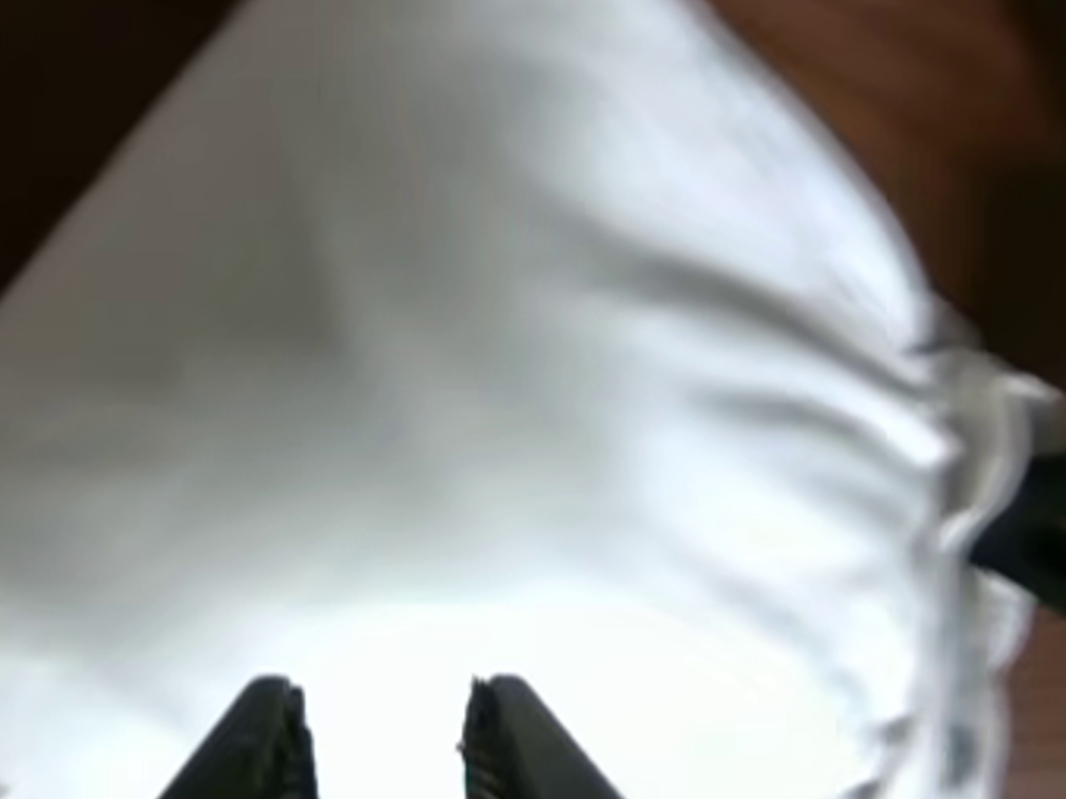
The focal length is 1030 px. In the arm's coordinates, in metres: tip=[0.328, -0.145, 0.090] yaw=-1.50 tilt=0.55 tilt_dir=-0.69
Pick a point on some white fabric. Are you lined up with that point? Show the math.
White fabric: pixel (457, 391)
Spot straight below the gripper: (182, 526)
Gap right in the picture ≈ 0.051 m
Gap up in the picture ≈ 0.022 m
Picture right, in the arm's axes = (cos(yaw), sin(yaw)) = (cos(-1.50), sin(-1.50)) = (0.071, -0.997)
Picture up, in the arm's axes = (-sin(yaw), cos(yaw)) = (0.997, 0.071)
Move = gap right · picture right + gap up · picture up = 0.051 · (0.071, -0.997) + 0.022 · (0.997, 0.071) = (0.026, -0.049) m
New position = tip + move = (0.328, -0.145) + (0.026, -0.049) = (0.354, -0.194) m
Distance to move = √(0.026² + (-0.049)²) = 0.055 m
Lined up (within 0.02 m)? 0.055 ≥ 0.02, so no
